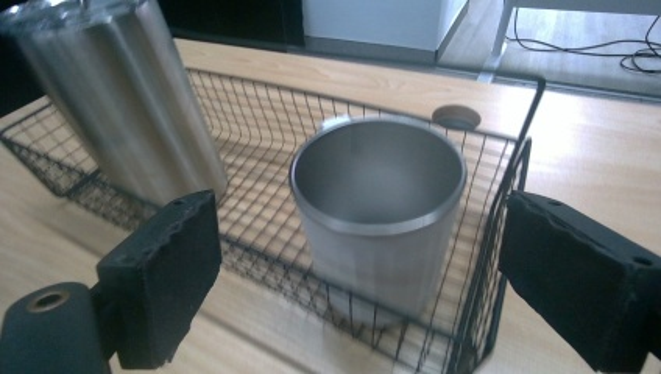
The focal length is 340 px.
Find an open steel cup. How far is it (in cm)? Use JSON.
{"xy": [379, 214], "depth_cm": 24.4}
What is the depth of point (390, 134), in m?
0.20
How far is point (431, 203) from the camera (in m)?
0.21
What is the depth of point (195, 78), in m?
0.49
